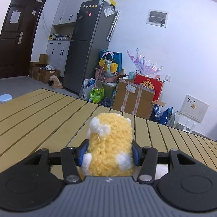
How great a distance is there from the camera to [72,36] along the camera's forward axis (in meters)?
1.984

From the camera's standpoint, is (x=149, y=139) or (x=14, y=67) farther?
(x=14, y=67)

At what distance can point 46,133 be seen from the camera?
0.316 metres

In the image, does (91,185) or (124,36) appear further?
(124,36)

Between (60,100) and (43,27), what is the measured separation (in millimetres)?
3154

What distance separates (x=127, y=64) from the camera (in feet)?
6.914

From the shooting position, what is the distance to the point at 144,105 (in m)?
1.536

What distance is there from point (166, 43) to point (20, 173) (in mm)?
2257

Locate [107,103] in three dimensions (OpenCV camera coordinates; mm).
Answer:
(-10, -84, 2070)

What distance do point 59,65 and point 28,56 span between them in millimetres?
939

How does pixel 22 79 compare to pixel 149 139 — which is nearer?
pixel 149 139

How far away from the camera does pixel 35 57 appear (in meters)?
2.679

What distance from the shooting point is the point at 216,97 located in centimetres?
145.7

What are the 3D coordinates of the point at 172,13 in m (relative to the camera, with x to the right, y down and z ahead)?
(1.107, -1.670, 1.494)

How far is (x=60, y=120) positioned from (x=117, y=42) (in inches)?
87.03

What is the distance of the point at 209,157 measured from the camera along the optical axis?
1.205ft

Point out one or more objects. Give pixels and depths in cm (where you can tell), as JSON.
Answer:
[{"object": "slatted wooden table", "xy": [27, 117], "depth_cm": 35.7}, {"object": "small blue stool", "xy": [4, 98], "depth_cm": 70.6}, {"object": "fluffy yellow plush toy", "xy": [109, 145], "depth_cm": 11.3}, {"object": "grey fridge", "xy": [87, 47], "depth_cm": 187.9}, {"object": "dark door", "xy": [12, 41]}]

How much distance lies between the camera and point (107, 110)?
1.894 ft
